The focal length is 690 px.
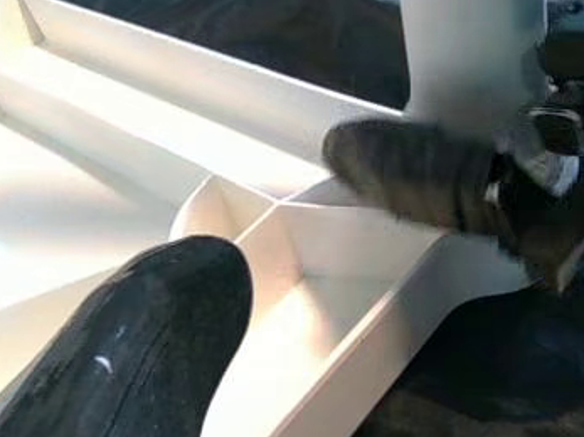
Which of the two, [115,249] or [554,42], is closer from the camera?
[554,42]

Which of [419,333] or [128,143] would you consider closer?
[419,333]

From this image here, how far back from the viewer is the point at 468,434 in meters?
0.16

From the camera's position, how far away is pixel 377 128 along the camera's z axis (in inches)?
6.42

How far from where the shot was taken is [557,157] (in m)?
0.13

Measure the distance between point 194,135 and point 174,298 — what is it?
0.646 ft

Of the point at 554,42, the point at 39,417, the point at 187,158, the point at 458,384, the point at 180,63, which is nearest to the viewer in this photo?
the point at 39,417

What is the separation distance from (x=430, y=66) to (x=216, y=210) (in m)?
0.08

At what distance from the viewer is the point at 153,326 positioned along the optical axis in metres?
0.07

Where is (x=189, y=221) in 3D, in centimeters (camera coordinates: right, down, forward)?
(-2.9, 0.1, 20.2)

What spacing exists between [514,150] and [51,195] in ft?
0.60

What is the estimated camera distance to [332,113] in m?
0.23

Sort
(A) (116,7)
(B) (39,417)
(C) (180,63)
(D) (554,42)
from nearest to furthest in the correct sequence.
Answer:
(B) (39,417) < (D) (554,42) < (C) (180,63) < (A) (116,7)

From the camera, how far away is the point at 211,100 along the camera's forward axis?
273 millimetres

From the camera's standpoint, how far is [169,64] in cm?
28.3

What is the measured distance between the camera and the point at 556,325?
176mm

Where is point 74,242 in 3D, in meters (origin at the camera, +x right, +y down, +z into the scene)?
(-0.071, 0.008, 0.239)

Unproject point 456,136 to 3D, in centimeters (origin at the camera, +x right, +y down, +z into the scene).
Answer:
(3.6, -1.8, 14.6)

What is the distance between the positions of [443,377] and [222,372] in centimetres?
9.0

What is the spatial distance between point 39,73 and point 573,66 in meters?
0.27

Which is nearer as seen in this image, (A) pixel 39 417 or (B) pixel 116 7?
(A) pixel 39 417

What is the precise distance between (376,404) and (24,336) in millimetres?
95

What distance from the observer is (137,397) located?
0.07m
